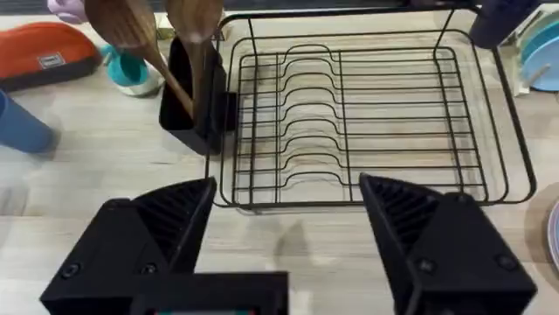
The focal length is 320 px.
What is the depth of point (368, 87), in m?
0.537
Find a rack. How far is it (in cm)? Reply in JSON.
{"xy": [377, 100], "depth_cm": 52.7}
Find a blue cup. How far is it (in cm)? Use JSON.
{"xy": [26, 135], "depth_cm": 49.3}
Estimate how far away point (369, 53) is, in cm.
56.0
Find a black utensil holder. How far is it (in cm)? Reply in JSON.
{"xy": [198, 131], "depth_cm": 40.2}
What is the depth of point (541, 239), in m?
0.435
